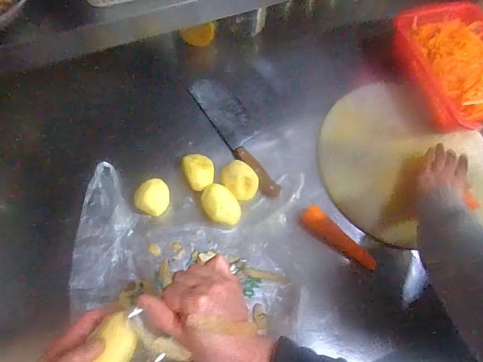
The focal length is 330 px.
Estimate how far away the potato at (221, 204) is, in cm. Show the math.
Edge pixels: (221, 184), (221, 224)
Physical span ~ 7.0 cm
Apparent span = 224 - 184 = 40 px
Depth = focal length * physical span / apparent span = 330 * 7.0 / 40 = 57.8 cm
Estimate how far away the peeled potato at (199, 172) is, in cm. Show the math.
Edge pixels: (198, 153), (198, 191)
Physical span ~ 7.0 cm
Apparent span = 191 - 153 = 38 px
Depth = focal length * physical span / apparent span = 330 * 7.0 / 38 = 60.8 cm
